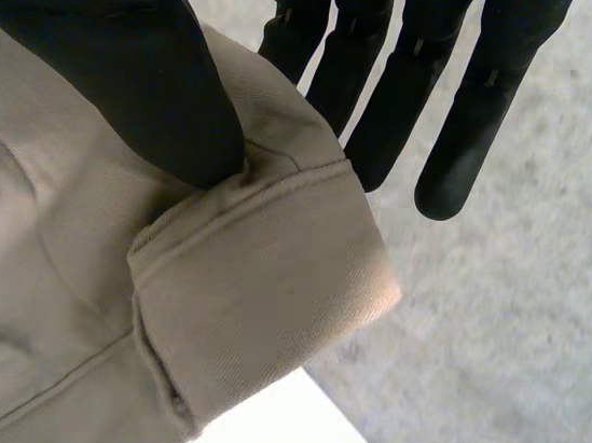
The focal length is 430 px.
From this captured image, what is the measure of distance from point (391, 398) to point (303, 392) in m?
0.120

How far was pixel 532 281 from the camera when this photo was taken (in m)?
0.502

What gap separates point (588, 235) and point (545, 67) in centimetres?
20.5

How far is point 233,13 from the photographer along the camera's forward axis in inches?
25.97

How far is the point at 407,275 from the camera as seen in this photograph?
560 mm

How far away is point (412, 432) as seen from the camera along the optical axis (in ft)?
1.855

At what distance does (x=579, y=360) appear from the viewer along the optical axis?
1.588 ft

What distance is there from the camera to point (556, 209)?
0.490 meters

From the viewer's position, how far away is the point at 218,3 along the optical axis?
2.203 feet

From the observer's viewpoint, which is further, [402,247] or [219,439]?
[402,247]

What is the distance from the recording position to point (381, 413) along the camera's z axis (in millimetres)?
579

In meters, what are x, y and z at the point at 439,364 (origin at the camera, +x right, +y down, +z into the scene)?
(0.185, 0.185, 0.548)

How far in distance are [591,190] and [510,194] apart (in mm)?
85

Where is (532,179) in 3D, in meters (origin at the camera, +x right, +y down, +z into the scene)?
(0.284, -0.051, 0.499)

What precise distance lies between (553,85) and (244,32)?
0.441m

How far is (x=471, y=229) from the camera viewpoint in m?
0.528

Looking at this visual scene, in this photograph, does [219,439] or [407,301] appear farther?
[407,301]

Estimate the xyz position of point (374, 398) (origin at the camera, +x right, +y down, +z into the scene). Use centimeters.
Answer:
(10.7, 24.0, 58.1)

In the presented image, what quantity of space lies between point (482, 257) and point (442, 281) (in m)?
0.058

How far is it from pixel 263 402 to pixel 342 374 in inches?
5.93
